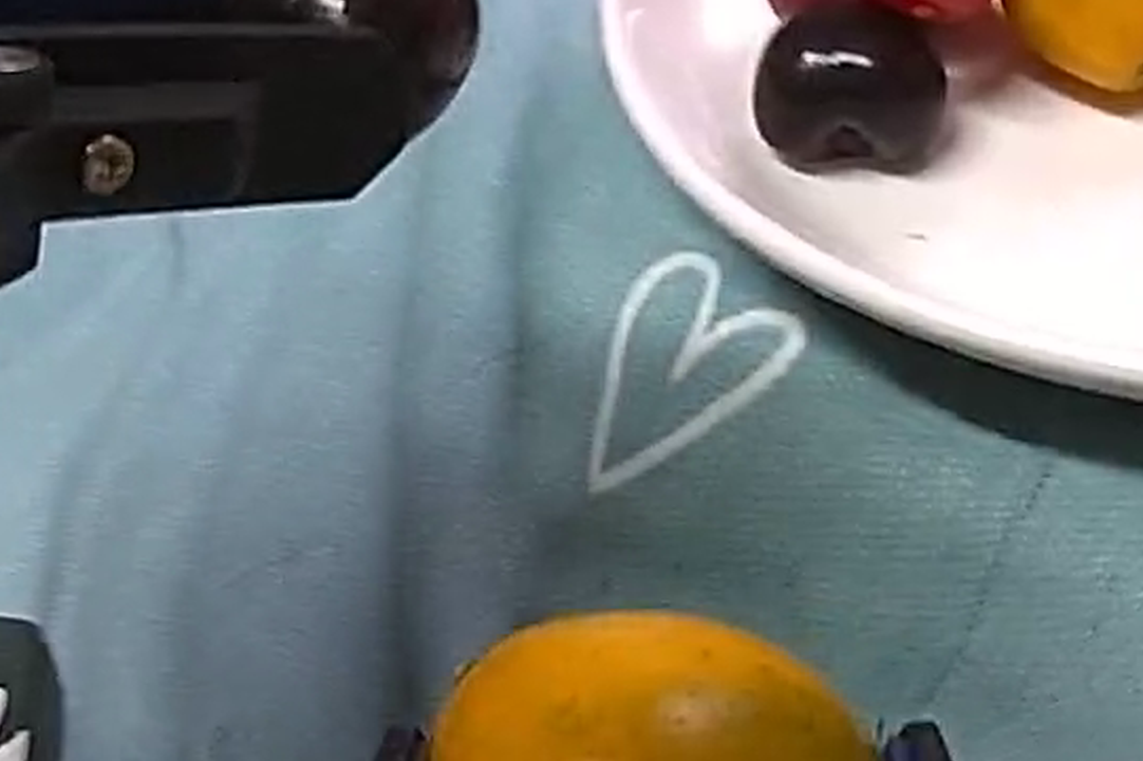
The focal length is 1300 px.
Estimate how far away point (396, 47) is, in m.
0.141
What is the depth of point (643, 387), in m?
0.236
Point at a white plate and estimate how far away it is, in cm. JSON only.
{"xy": [1067, 239], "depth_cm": 21.9}
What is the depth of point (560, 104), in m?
0.287
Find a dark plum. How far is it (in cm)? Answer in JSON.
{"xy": [846, 79], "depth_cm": 22.3}
